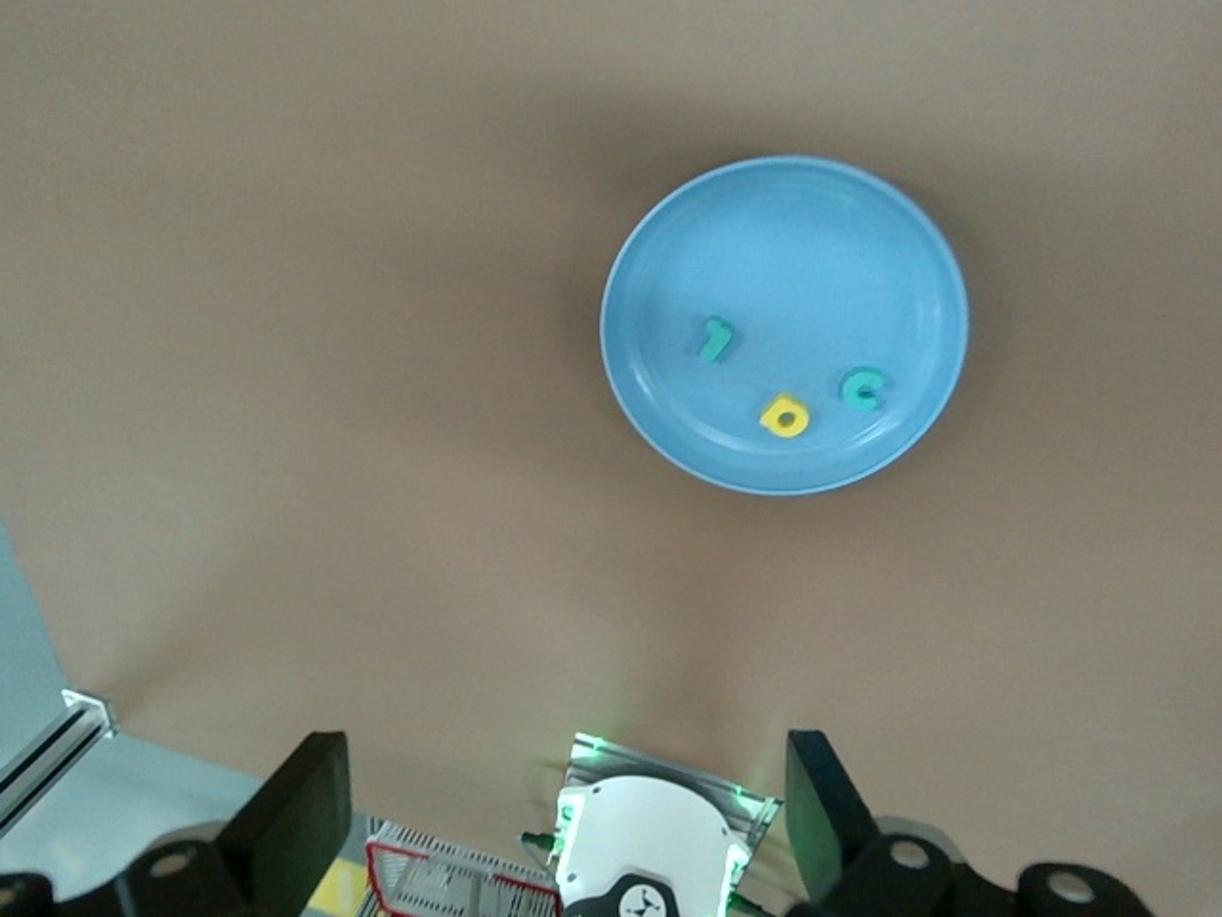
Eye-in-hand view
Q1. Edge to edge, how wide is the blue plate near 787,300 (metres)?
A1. about 0.195 m

